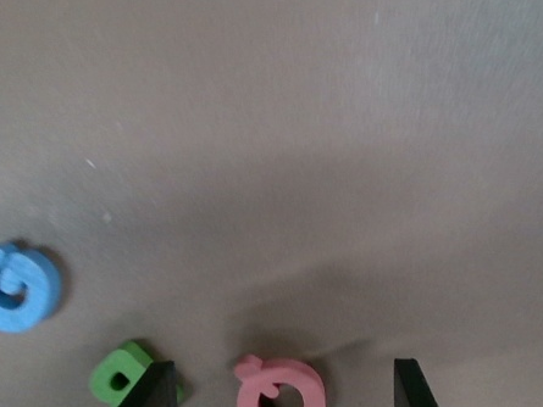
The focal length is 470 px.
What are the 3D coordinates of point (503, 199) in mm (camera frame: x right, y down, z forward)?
(83, -2, 161)

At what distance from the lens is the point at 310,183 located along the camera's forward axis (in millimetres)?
169

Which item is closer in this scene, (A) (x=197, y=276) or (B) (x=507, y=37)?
(B) (x=507, y=37)

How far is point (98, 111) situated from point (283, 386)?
12.3cm

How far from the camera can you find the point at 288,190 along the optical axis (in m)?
0.170

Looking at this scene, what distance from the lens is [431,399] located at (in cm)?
12.2

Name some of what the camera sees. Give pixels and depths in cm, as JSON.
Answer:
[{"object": "pink letter", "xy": [277, 399], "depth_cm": 18.1}]

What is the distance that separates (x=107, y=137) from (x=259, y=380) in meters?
0.104

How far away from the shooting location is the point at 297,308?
17.6cm

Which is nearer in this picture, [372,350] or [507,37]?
[507,37]

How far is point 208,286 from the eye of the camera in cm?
17.9

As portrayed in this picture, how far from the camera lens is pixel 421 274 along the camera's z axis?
16.8 cm

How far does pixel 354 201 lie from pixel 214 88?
64 millimetres

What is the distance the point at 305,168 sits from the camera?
168 millimetres

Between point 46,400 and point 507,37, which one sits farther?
point 46,400

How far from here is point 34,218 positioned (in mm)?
183

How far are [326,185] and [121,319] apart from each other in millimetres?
93

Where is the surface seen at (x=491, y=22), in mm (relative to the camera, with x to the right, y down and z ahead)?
(75, -62, 154)
